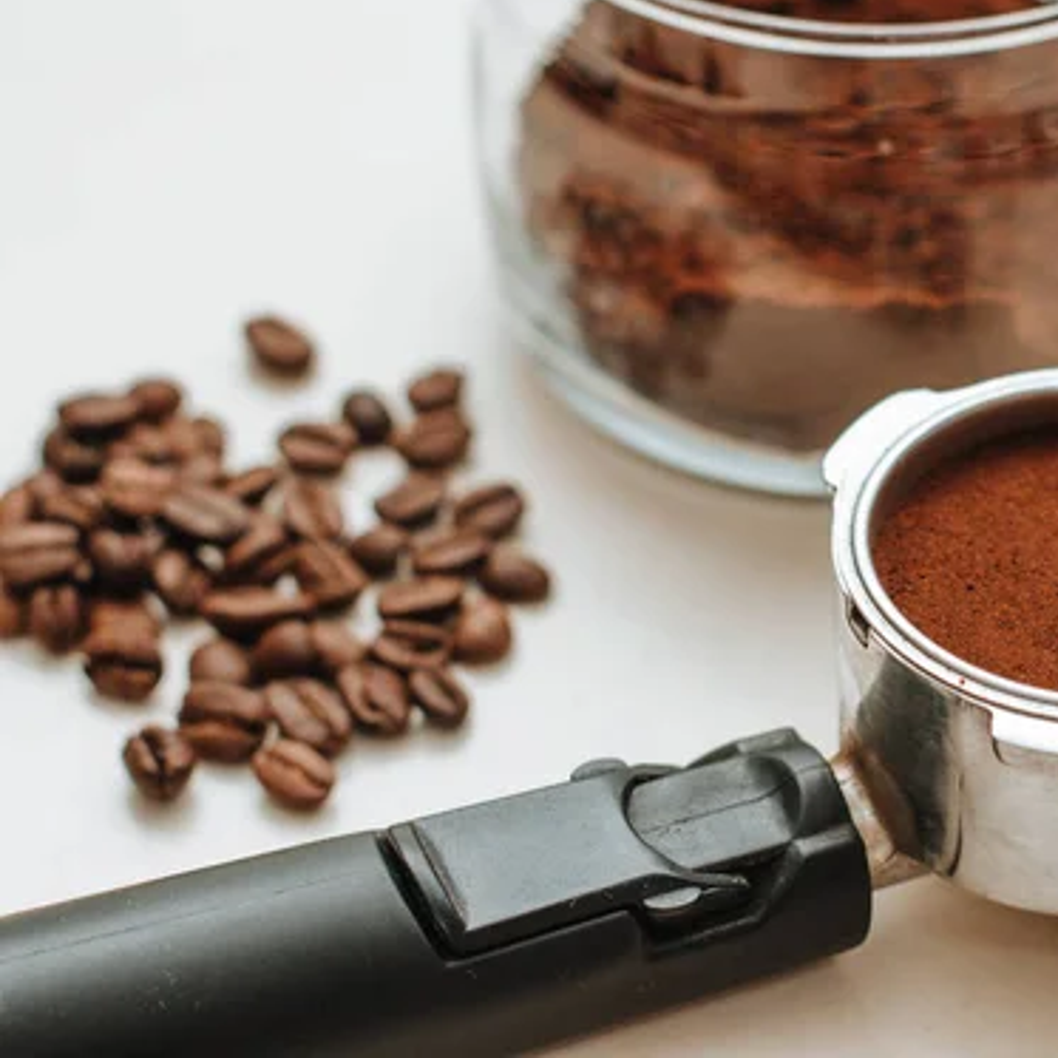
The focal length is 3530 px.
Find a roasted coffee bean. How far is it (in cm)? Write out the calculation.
Pixel: (251, 611)
Edges: (202, 614), (310, 608)
Apparent size = √((310 − 202)² + (614 − 608)²) = 108 px
Actual size ≈ 1.2 cm
Distance = focal length × actual size ÷ apparent size = 3530 × 1.2 ÷ 108 = 39.2 cm
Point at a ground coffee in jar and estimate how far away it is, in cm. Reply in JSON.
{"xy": [858, 194], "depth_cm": 40.1}
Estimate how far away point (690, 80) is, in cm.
40.3
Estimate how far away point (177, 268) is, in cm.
46.0
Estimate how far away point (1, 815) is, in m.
0.381
